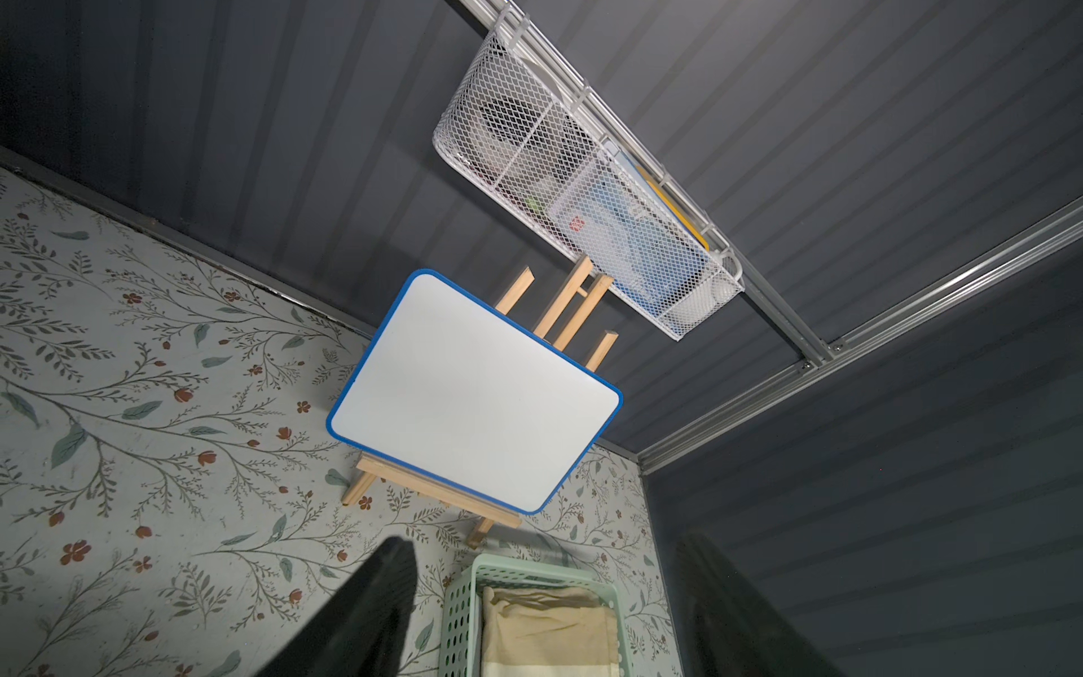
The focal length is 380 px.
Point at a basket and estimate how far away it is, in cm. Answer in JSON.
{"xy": [513, 139], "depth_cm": 36.6}
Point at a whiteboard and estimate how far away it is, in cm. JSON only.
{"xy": [464, 400], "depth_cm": 44.3}
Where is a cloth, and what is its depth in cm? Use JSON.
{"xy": [550, 631], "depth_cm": 46.7}
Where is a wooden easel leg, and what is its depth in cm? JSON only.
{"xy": [487, 523], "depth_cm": 52.4}
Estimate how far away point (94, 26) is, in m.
0.372
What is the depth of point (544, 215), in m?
0.422
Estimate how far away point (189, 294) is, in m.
0.483
